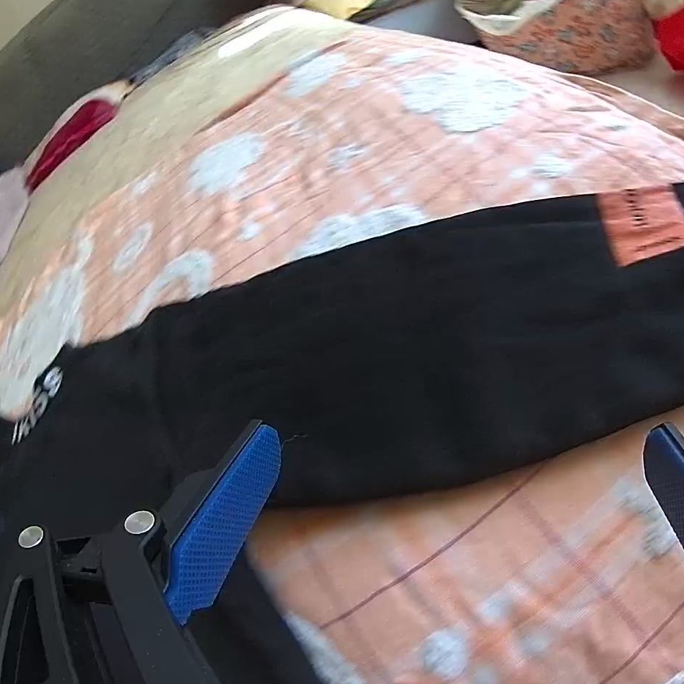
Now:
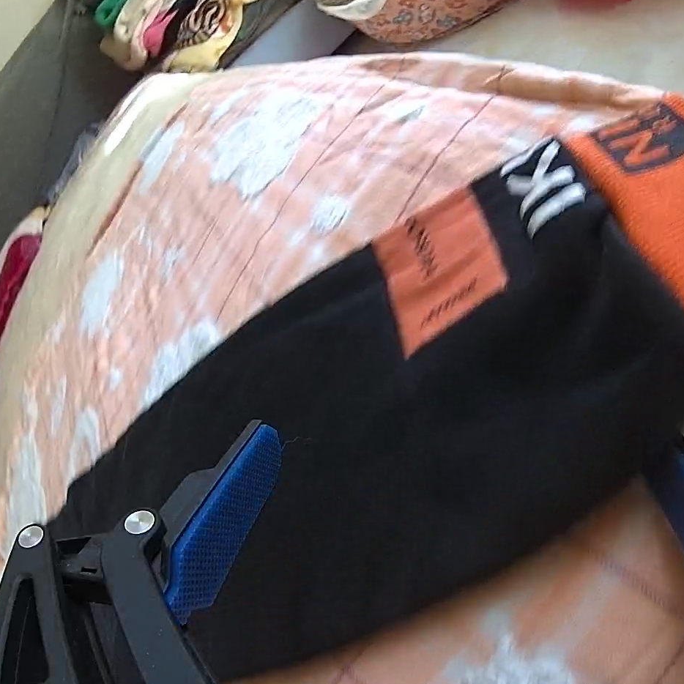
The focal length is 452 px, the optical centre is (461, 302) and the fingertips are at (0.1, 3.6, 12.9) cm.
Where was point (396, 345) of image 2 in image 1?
[610, 258]
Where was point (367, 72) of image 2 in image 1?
[570, 83]
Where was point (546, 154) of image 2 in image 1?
out of view
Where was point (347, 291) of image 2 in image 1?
[569, 218]
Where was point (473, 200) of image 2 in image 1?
[672, 194]
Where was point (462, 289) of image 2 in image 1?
[666, 239]
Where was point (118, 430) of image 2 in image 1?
[244, 274]
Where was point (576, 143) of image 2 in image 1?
out of view
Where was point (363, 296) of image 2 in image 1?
[583, 225]
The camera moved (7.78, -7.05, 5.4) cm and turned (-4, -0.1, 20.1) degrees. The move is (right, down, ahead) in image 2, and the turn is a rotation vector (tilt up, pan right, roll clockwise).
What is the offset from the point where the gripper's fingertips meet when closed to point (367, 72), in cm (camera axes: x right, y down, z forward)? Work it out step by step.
Match in image 1: (570, 83)
Lens distortion: too large to triangulate
Estimated depth ≈ 25.2 cm
Right of the camera ≈ -5.9 cm
Down from the camera ≈ -14.5 cm
Offset = (right, down, depth) - fingertips = (-5.9, -14.5, 25.2) - (0.1, 3.6, 12.9) = (-6.0, -18.1, 12.3) cm
Is that point where the fingertips would close? no
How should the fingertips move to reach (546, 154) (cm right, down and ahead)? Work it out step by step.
Match in image 1: out of view, so can't triangulate
Estimated depth ≈ 13.8 cm
Right of the camera ≈ 2.7 cm
Down from the camera ≈ -4.8 cm
Offset = (right, down, depth) - fingertips = (2.7, -4.8, 13.8) - (0.1, 3.6, 12.9) = (2.6, -8.4, 0.9) cm
Is that point where the fingertips would close? no
